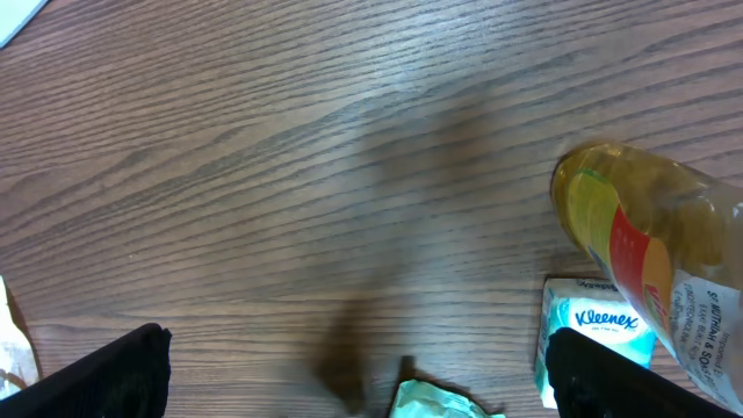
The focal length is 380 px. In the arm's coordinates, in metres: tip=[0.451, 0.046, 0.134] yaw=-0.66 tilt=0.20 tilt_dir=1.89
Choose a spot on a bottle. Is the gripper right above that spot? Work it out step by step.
Bottle: pixel (651, 216)
Where the gripper would land: (409, 194)
Gap right in the image ≈ 0.083 m
Gap up in the image ≈ 0.024 m (measured in the arm's xy plane; from this camera angle, the point appears below the landing spot)
Image right, in the arm's axes = (cos(yaw), sin(yaw)) = (cos(-0.66), sin(-0.66)) = (0.790, -0.613)
Image up, in the arm's axes = (-sin(yaw), cos(yaw)) = (0.613, 0.790)
Move = gap right × image right + gap up × image up = 0.083 × (0.790, -0.613) + 0.024 × (0.613, 0.790) = (0.080, -0.032) m
Goal = tip + move = (0.451, 0.046) + (0.080, -0.032) = (0.531, 0.014) m
Distance to move = √(0.080² + (-0.032)²) = 0.086 m
Lined up (within 0.02 m)? 0.086 ≥ 0.02, so no
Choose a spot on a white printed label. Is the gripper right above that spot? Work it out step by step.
White printed label: pixel (702, 317)
Where the gripper would land: (409, 194)
Gap right in the image ≈ 0.082 m
Gap up in the image ≈ 0.009 m (measured in the arm's xy plane; from this camera angle, the point appears below the landing spot)
Image right, in the arm's axes = (cos(yaw), sin(yaw)) = (cos(-0.66), sin(-0.66)) = (0.790, -0.613)
Image up, in the arm's axes = (-sin(yaw), cos(yaw)) = (0.613, 0.790)
Move = gap right × image right + gap up × image up = 0.082 × (0.790, -0.613) + 0.009 × (0.613, 0.790) = (0.070, -0.043) m
Goal = tip + move = (0.451, 0.046) + (0.070, -0.043) = (0.521, 0.003) m
Distance to move = √(0.070² + (-0.043)²) = 0.082 m
Lined up (within 0.02 m)? 0.082 ≥ 0.02, so no
